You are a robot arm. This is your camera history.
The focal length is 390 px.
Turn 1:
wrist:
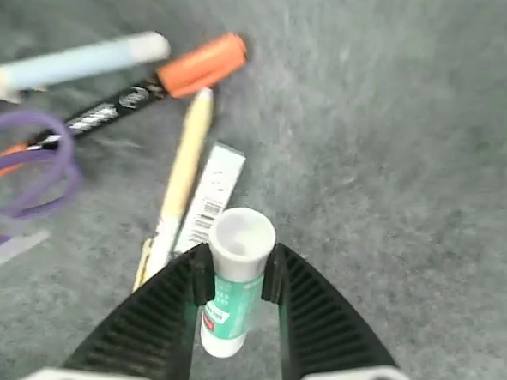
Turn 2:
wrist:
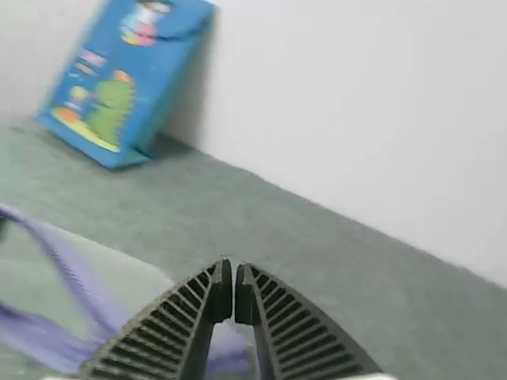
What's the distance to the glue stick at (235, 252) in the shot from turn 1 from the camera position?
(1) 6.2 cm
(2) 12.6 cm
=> (2)
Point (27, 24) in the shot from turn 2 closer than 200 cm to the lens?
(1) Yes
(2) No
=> (1)
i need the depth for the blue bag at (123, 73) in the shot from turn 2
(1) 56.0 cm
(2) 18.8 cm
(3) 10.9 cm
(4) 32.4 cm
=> (1)
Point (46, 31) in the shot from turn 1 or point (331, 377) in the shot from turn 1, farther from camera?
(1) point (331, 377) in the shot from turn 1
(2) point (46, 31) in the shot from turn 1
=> (2)
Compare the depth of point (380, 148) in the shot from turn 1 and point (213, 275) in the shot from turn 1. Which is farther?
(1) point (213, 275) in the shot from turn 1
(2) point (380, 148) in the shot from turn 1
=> (2)
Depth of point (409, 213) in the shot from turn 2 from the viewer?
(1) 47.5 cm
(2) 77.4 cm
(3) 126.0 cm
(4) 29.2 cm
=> (1)
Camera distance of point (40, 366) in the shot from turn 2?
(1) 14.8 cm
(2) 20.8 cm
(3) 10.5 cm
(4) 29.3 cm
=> (4)
